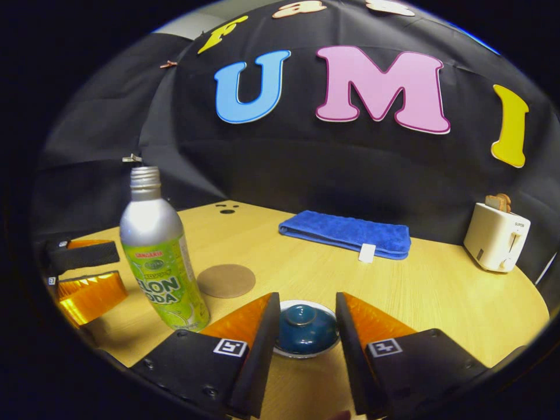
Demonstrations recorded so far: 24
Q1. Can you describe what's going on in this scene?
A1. A gripper with black and orange fingers is over a light wooden table, with a dark blue, round glossy object between its fingers. A soda bottle, a flat brown disc, a folded blue towel and a small toaster are also on the table. Behind them, big colourful letters hang on a black cloth backdrop.

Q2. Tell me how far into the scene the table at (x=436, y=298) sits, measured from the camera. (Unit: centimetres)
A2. ~20.5cm

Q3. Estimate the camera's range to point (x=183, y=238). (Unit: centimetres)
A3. ~15.9cm

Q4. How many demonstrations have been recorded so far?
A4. 24 demonstrations

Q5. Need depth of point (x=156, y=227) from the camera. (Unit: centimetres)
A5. ~12.8cm

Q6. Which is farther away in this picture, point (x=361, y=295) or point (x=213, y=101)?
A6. Point (x=213, y=101)

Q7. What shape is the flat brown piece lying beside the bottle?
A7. It is a flat, round disc.

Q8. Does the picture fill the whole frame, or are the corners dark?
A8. The corners are dark, as the wide-angle view is rounded off at the edges.

